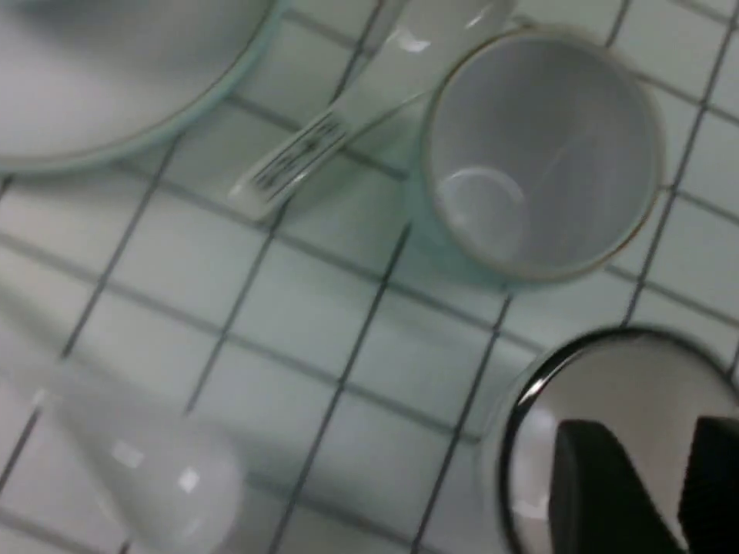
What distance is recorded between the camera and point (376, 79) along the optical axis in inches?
10.53

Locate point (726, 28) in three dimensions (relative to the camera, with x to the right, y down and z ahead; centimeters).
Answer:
(15.0, -10.5, 29.2)

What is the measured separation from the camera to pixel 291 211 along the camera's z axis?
0.862ft

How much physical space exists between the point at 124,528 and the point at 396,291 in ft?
0.41

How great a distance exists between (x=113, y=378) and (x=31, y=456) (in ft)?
0.12

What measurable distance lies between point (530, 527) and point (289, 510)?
0.10 metres

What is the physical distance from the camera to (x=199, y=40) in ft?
0.85

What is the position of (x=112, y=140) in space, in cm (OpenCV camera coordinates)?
(-8.8, -4.7, 24.5)

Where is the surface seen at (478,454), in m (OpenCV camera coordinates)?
(0.040, 0.065, 0.252)

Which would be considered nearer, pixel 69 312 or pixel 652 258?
pixel 69 312

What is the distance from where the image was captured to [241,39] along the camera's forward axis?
0.838ft

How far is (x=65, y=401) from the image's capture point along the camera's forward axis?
0.24 m

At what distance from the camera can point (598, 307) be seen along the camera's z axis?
0.871 feet

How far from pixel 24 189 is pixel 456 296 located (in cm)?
16.0

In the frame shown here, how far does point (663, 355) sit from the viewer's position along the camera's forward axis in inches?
7.47

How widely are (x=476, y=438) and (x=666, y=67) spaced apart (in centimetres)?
17.1

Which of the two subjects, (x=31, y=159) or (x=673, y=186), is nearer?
(x=31, y=159)

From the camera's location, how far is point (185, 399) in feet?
0.81

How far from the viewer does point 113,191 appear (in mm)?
259

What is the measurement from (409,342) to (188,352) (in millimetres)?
79
